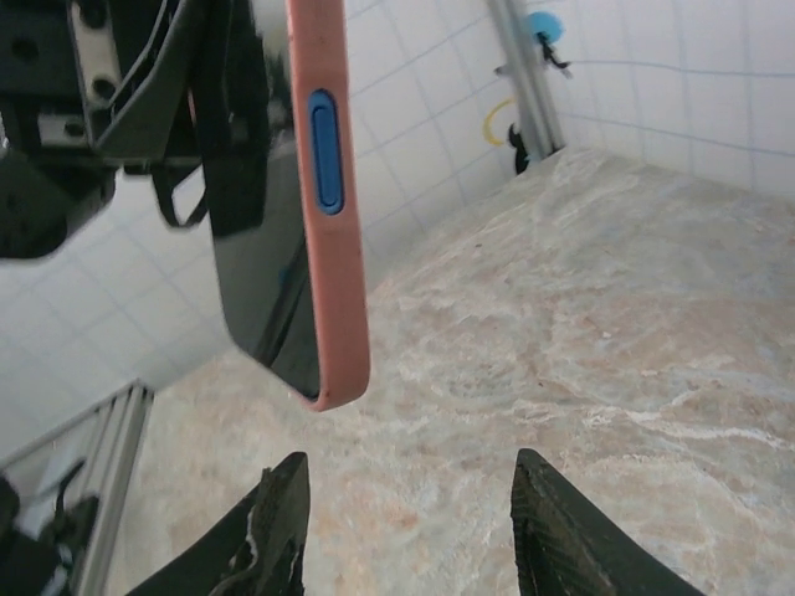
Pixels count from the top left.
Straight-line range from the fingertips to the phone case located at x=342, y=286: 4.0cm.
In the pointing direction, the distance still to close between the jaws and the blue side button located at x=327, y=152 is 1.9cm.
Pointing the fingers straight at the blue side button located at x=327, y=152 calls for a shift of 1.6cm left and 5.8cm up.
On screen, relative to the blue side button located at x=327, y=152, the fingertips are lower.
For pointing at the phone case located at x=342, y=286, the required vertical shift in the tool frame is up.
